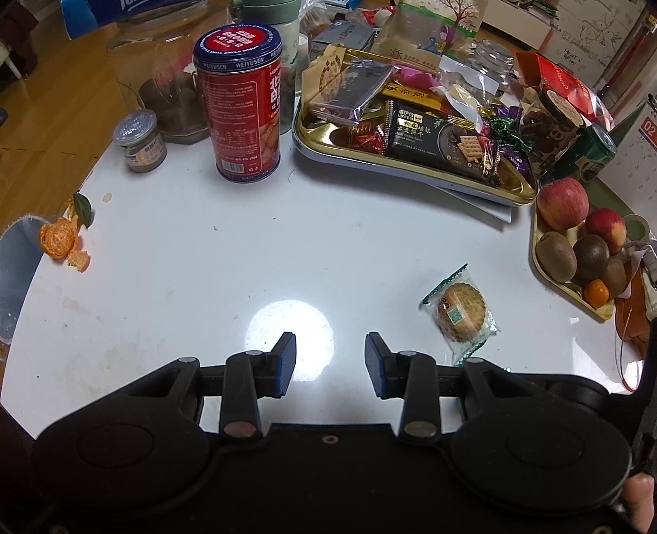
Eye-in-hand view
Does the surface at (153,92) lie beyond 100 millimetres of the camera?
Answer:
Yes
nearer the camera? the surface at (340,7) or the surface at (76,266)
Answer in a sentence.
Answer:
Between the surface at (340,7) and the surface at (76,266), the lens is nearest to the surface at (76,266).
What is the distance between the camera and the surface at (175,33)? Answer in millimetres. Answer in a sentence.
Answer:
The camera sees the surface at (175,33) at a depth of 201 millimetres.
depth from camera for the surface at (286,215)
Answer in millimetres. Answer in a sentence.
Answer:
The distance between the lens and the surface at (286,215) is 305 millimetres.
